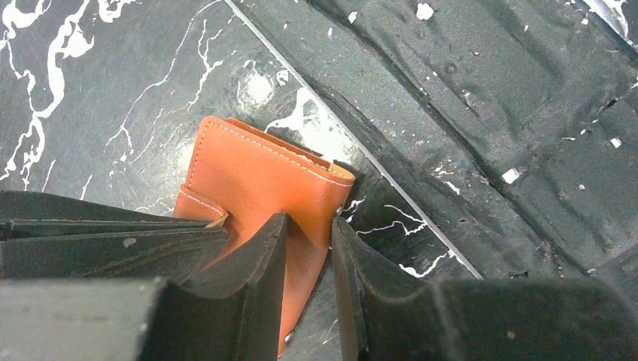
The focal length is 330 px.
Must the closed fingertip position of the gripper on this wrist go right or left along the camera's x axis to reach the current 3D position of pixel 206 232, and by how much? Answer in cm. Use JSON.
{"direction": "left", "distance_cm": 4.4}

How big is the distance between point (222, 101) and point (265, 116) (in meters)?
0.025

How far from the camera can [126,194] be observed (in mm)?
189

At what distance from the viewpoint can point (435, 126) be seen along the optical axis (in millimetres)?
150

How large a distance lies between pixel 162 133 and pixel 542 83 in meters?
0.181

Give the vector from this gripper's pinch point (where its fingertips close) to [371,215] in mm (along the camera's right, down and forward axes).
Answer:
(29, -3, 2)

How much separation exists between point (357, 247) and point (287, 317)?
82 millimetres

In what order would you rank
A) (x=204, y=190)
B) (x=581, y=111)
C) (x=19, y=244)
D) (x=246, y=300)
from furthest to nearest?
1. (x=204, y=190)
2. (x=581, y=111)
3. (x=19, y=244)
4. (x=246, y=300)

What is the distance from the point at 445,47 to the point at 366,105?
4.1 cm

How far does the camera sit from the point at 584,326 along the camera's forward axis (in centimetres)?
3.1

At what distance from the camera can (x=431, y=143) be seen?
0.151 m

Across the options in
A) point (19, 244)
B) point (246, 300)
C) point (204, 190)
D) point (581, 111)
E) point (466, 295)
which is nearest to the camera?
point (466, 295)

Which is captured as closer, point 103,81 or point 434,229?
point 434,229

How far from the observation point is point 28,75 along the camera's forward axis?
0.197 meters

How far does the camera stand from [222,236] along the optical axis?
0.147m

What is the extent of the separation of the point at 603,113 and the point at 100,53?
0.794ft

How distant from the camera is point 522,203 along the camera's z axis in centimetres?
13.8

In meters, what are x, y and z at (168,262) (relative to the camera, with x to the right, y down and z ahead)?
(-0.056, 0.030, 0.124)

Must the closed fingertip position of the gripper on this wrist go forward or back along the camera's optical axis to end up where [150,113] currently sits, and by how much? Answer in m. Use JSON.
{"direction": "forward", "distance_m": 0.027}

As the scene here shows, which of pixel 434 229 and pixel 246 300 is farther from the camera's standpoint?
pixel 434 229

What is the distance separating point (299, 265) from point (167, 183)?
0.088 meters

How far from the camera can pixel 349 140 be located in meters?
0.149

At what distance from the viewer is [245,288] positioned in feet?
0.224

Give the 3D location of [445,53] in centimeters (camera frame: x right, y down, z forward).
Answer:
(5.6, -5.5, 13.6)

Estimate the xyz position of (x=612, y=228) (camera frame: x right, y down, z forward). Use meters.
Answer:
(0.120, 0.018, 0.129)

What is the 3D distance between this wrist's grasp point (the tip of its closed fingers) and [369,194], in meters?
0.031
